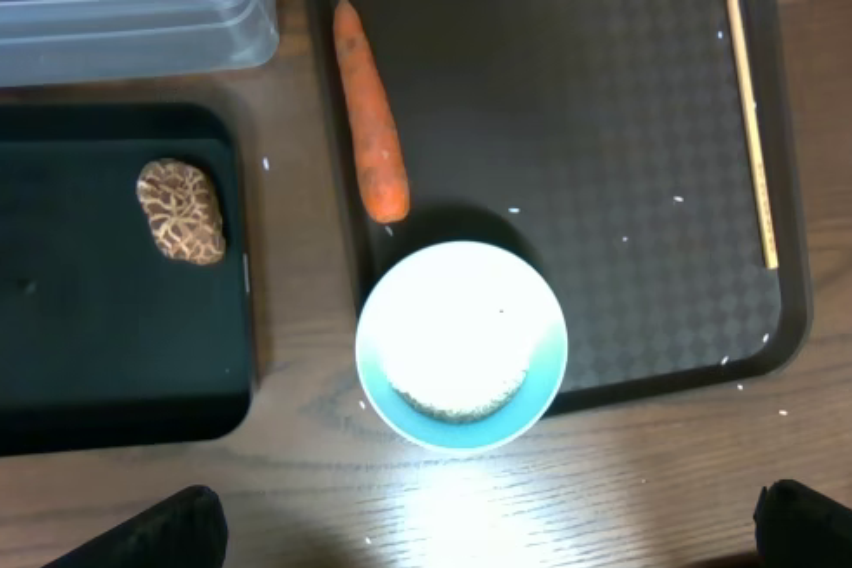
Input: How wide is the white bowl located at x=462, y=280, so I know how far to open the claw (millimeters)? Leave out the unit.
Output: 120
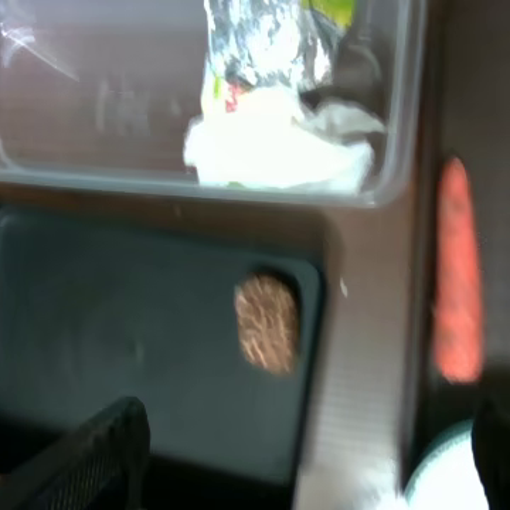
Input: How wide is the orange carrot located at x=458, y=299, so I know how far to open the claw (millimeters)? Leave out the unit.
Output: 24
